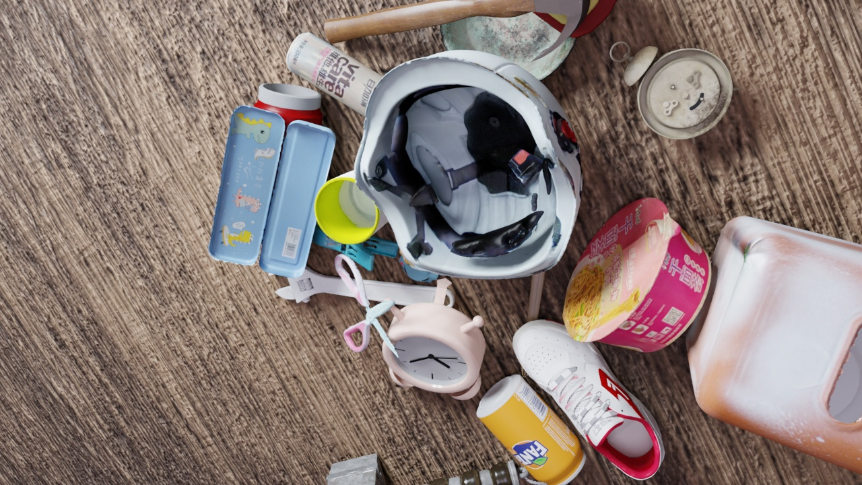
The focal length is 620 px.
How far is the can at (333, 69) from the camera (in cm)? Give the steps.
Edge pixels: (290, 45), (370, 94)
Actual size across the view ≈ 11.7 cm
Size in pixels = √((370 − 290)² + (94 − 45)²) = 94 px
Distance = focal length × actual size ÷ size in pixels = 620 × 11.7 ÷ 94 = 77.2 cm
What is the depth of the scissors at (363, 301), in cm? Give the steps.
Edge pixels: (345, 255), (357, 352)
Actual size across the view ≈ 12.9 cm
Size in pixels = √((357 − 345)² + (352 − 255)²) = 98 px
Distance = focal length × actual size ÷ size in pixels = 620 × 12.9 ÷ 98 = 81.6 cm
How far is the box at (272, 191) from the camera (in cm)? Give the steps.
Edge pixels: (278, 114), (240, 264)
Actual size across the view ≈ 19.3 cm
Size in pixels = √((278 − 240)² + (264 − 114)²) = 155 px
Distance = focal length × actual size ÷ size in pixels = 620 × 19.3 ÷ 155 = 77.2 cm
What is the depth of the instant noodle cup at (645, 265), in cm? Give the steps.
Edge pixels: (642, 198), (641, 352)
Actual size across the view ≈ 17.2 cm
Size in pixels = √((642 − 641)² + (352 − 198)²) = 154 px
Distance = focal length × actual size ÷ size in pixels = 620 × 17.2 ÷ 154 = 69.2 cm
